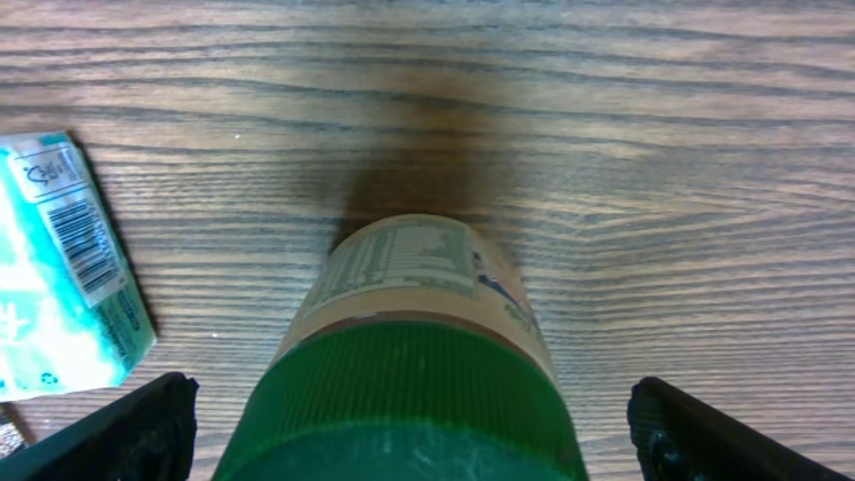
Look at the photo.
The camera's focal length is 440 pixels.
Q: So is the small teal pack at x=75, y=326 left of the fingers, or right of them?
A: left
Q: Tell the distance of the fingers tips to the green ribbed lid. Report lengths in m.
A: 0.037 m
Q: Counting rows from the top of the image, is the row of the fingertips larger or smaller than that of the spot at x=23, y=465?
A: smaller
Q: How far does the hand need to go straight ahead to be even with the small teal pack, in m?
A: 0.029 m
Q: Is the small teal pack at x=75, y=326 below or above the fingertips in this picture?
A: above
